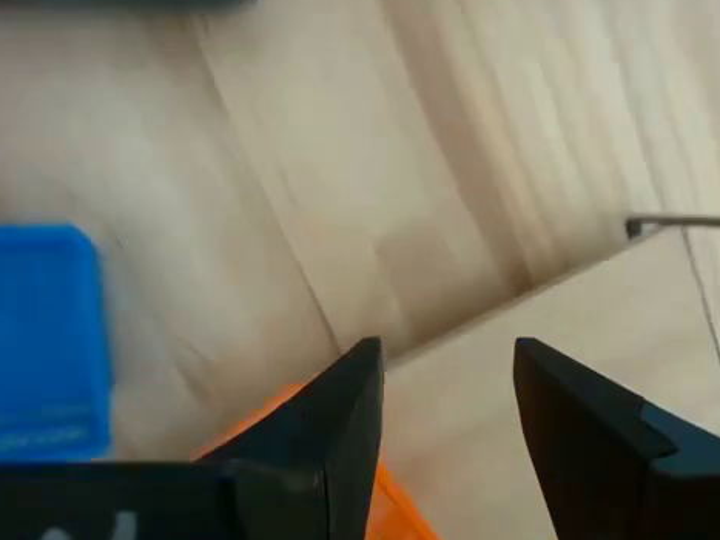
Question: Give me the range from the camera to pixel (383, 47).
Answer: about 31.3 cm

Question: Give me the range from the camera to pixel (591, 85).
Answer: about 33.6 cm

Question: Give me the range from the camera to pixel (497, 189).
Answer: about 33.4 cm

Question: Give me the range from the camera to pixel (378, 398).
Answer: about 9.1 cm

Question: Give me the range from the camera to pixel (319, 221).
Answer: about 31.9 cm

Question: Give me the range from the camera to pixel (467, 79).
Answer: about 32.3 cm

